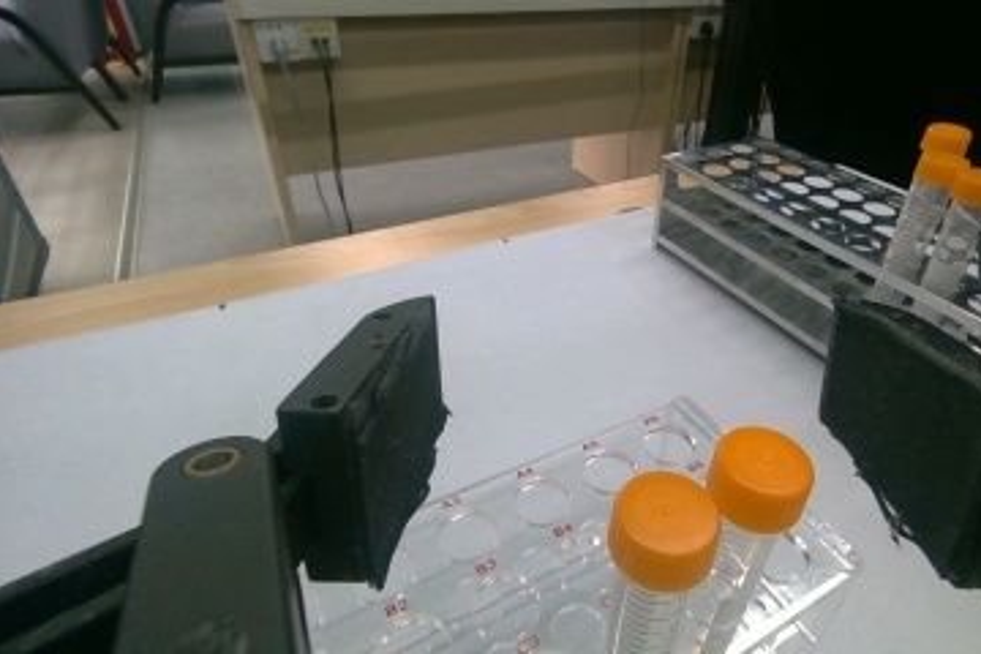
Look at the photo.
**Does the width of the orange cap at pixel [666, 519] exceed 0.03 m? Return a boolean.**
false

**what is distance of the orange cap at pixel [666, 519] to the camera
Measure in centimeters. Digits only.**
11

